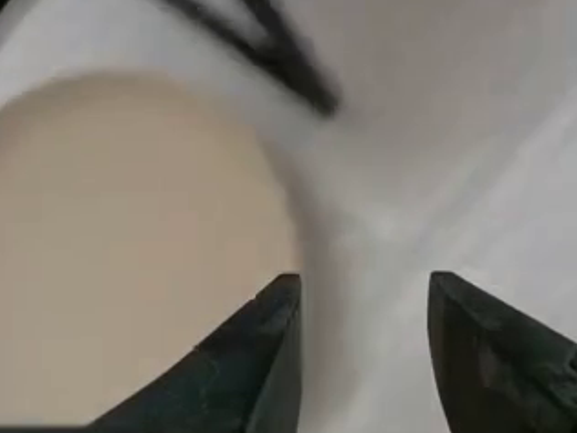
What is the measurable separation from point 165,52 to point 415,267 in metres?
0.159

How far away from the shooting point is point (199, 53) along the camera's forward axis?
28.0 centimetres

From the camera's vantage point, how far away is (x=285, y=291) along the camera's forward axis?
0.093 m

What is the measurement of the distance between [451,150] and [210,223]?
0.107 m

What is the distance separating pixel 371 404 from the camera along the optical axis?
0.225 metres

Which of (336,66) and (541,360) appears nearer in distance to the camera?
(541,360)

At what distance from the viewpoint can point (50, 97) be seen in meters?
0.275

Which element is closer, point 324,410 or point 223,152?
point 324,410

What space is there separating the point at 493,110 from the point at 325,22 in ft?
0.278

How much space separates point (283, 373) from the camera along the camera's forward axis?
0.073 m

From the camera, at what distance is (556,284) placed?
21.0 centimetres

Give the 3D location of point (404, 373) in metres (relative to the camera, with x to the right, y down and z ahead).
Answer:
(0.044, 0.059, 0.222)

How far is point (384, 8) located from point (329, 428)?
0.575ft

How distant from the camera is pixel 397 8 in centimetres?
25.0

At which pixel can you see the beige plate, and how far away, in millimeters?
(77, 264), 276 millimeters

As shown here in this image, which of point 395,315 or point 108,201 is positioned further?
point 108,201

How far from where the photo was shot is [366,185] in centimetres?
24.1

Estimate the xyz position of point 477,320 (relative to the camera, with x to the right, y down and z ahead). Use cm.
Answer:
(2.5, 1.4, 7.9)
